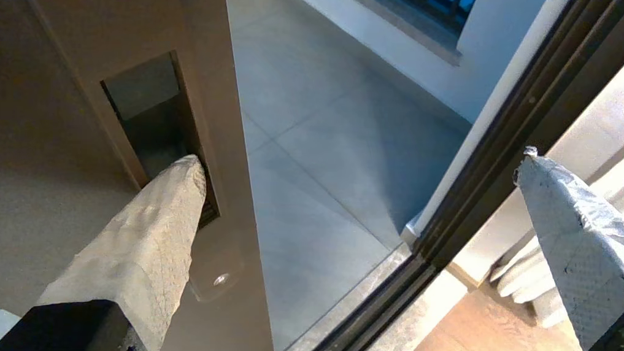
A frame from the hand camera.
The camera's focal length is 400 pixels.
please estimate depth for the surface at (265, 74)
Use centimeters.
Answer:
Its depth is about 165.9 cm.
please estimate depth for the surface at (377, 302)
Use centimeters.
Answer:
Its depth is about 112.5 cm.
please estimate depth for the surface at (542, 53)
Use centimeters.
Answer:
Its depth is about 61.3 cm.
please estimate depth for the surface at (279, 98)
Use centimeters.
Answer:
Its depth is about 159.2 cm.
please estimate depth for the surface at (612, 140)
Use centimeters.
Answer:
Its depth is about 64.7 cm.
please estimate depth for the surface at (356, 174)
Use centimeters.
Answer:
Its depth is about 141.3 cm.
